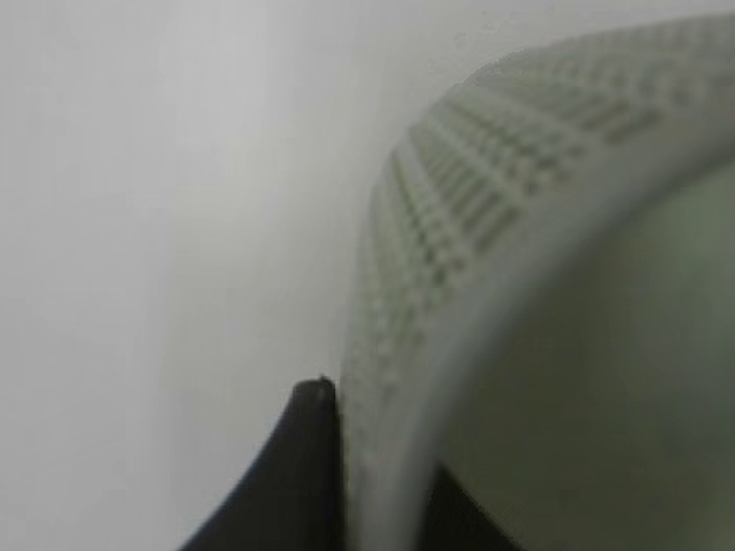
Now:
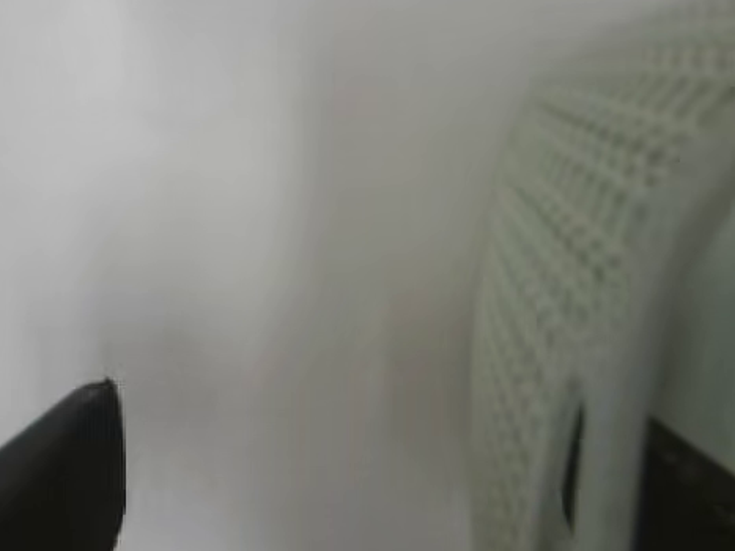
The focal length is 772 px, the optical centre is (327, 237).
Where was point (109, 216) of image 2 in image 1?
[306, 91]
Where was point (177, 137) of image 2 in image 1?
[358, 29]
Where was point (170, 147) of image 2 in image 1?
[353, 36]
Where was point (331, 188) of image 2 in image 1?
[472, 68]
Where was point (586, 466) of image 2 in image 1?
on the gripper
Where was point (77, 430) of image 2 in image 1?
on the gripper
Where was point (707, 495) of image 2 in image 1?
on the gripper
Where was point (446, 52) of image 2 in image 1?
out of view
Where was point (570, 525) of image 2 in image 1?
on the gripper
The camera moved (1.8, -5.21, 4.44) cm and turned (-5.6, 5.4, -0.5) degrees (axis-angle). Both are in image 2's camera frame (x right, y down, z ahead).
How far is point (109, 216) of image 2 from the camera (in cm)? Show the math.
Match in image 1: (306, 91)
Lens distortion: small
With the camera's turn undone = (306, 91) rotated by (5.6, -5.4, 0.5) degrees = (233, 9)
Parallax in y = 9 - 216 = -207 px
Pixels from centre = 9 - 237 = -228 px
Depth = (focal length · move down - pixels from centre · move ahead) / parallax = (772 · (-5.21) - (-228) · 4.44) / (-207) = (-4022.12 - (-1012.32)) / (-207) = -3009.8 / (-207) = 14.5 cm
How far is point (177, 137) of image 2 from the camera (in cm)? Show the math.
Match in image 1: (358, 29)
Lens distortion: small
With the camera's turn undone = (358, 29) rotated by (5.6, -5.4, 0.5) degrees = (287, -55)
Parallax in y = -55 - 137 = -192 px
Pixels from centre = -55 - 237 = -292 px
Depth = (focal length · move down - pixels from centre · move ahead) / parallax = (772 · (-5.21) - (-292) · 4.44) / (-192) = (-4022.12 - (-1296.48)) / (-192) = -2725.64 / (-192) = 14.2 cm
